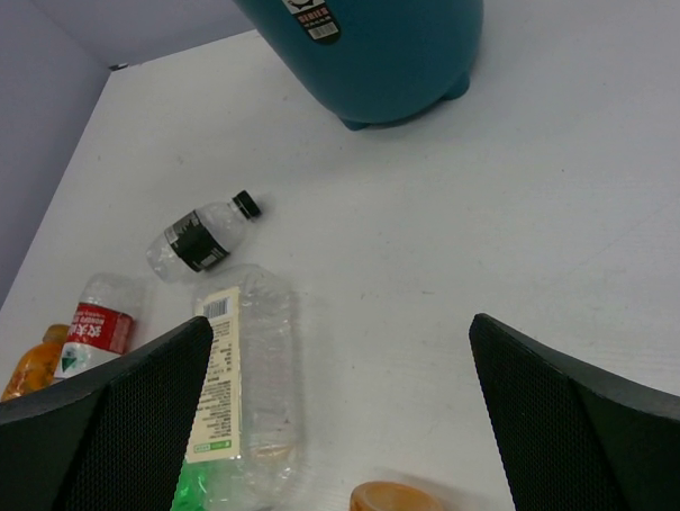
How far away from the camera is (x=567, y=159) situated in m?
0.383

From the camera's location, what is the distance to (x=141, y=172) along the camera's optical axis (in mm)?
675

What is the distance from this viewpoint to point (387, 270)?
1.376 feet

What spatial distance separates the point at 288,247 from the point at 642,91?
0.360 metres

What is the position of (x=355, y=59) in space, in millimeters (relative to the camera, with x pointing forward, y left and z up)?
(376, -13, 167)

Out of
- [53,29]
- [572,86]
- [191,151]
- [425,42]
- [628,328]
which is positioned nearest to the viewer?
[628,328]

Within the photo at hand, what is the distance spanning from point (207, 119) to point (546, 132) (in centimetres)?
46.6

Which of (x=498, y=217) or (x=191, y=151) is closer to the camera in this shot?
(x=498, y=217)

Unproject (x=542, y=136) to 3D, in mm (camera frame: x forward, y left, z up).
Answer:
(401, -185, 108)

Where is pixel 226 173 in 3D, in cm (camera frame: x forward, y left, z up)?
(58.2, 14.9, 10.7)

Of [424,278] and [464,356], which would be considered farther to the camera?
[424,278]

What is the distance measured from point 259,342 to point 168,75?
1.909 feet

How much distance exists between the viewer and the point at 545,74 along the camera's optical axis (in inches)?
16.73

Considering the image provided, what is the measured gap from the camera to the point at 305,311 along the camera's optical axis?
44.2cm

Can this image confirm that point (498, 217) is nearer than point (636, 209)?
No

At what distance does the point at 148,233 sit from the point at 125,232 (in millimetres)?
52

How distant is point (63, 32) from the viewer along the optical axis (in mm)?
818

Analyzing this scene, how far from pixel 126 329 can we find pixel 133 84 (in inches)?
19.57

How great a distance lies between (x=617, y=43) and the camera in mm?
404

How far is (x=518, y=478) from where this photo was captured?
0.108 meters

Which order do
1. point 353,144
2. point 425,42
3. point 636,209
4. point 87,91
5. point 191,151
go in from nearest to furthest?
point 636,209
point 425,42
point 353,144
point 191,151
point 87,91

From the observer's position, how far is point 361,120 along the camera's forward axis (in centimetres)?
47.1

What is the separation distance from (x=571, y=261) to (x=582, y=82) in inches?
7.04
